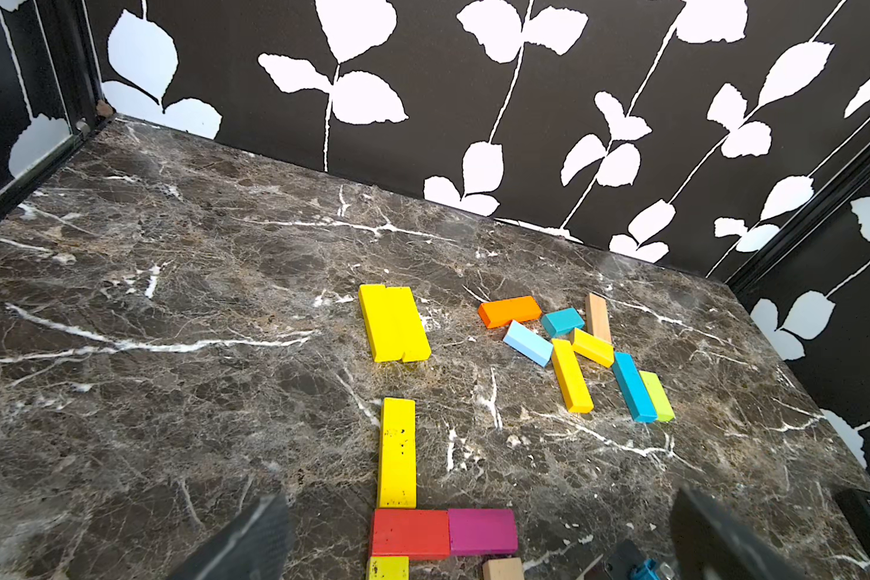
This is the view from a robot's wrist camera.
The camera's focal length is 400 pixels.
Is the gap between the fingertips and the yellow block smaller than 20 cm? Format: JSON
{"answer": false}

